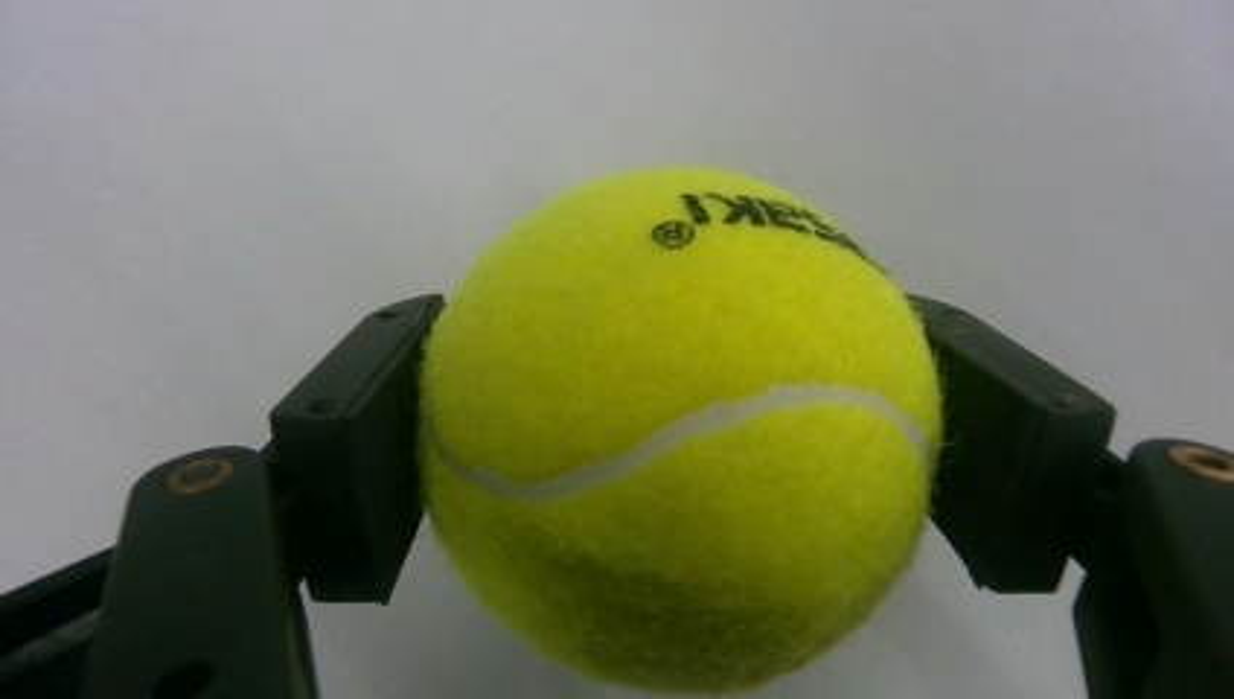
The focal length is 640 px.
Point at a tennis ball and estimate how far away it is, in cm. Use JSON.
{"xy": [679, 394], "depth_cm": 6.1}
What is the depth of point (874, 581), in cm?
6.8
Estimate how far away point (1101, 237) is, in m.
0.135
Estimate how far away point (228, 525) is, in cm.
6.1
